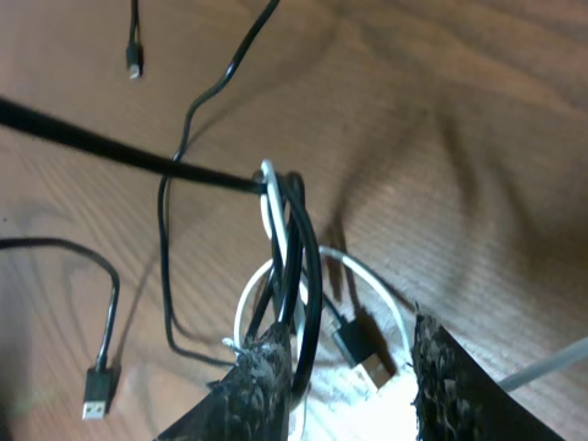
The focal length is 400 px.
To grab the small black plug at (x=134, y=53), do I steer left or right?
left
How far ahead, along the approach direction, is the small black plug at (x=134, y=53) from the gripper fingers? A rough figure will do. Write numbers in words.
twenty-three centimetres
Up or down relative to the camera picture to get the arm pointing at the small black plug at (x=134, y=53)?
up
